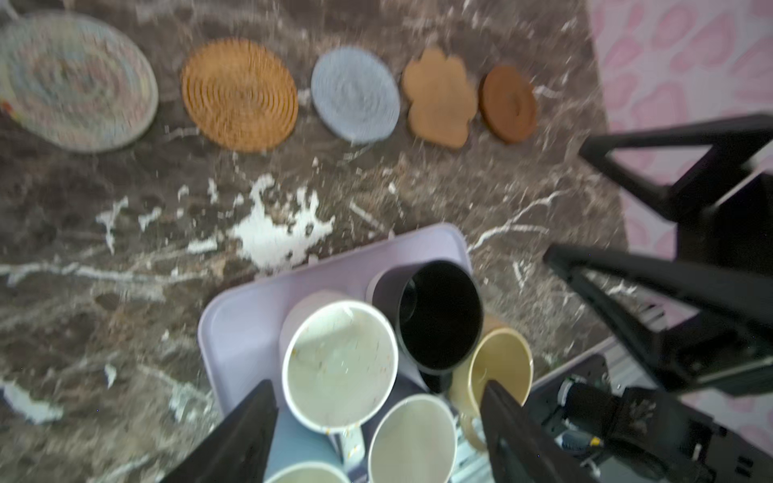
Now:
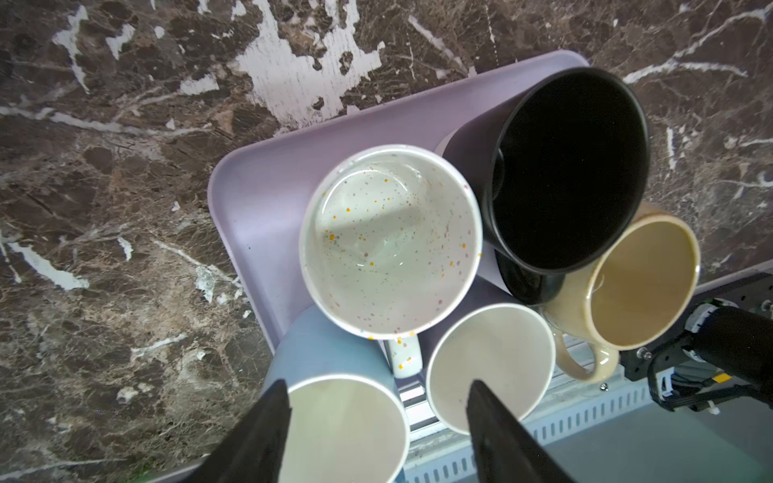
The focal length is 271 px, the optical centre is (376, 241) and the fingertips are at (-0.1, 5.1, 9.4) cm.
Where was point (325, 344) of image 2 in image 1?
[291, 442]
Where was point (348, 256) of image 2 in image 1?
[306, 366]
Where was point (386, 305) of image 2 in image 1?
[337, 404]
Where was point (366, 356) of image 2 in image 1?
[323, 448]
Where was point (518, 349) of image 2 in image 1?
[433, 431]
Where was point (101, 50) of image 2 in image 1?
[132, 225]
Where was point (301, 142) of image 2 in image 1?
[275, 283]
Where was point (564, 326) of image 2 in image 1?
[461, 408]
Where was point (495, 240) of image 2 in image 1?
[404, 352]
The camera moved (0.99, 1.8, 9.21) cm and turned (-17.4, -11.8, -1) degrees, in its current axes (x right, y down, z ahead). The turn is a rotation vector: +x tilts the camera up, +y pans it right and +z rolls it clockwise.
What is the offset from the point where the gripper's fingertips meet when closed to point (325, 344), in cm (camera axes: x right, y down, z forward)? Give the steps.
In image 1: (291, 442)
Lens distortion: small
Corrected for the turn = (291, 442) rotated by (17.4, 11.8, 1) degrees = (355, 330)
Disparity in x = 355 - 325 = 30 px
Pixels from centre = 355 - 376 = -21 px
Depth = (focal length * move right - pixels from centre * move ahead) / disparity = (271 * 0.99 - (-21) * 9.21) / 30 = (268.29 - (-193.41)) / 30 = 461.7 / 30 = 15.4 cm
Right of the camera: about -2.9 cm
Down from the camera: about 5.5 cm
Offset = (right, down, depth) - fingertips = (-2.9, 5.5, 15.4) - (-0.1, 5.1, 9.4) = (-2.8, 0.4, 6.0) cm
Would closing now pinch that exact spot? no
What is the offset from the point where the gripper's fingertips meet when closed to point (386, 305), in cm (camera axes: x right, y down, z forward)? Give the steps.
In image 1: (337, 404)
Lens distortion: small
Corrected for the turn = (337, 404) rotated by (17.4, 11.8, 1) degrees = (393, 306)
Disparity in x = 393 - 386 = 7 px, too small to triangulate
Depth by eye: about 16.0 cm
Right of the camera: about 0.6 cm
Down from the camera: about 3.5 cm
Offset = (right, down, depth) - fingertips = (0.6, 3.5, 16.0) - (-0.1, 5.1, 9.4) = (0.7, -1.6, 6.6) cm
Would closing now pinch that exact spot? no
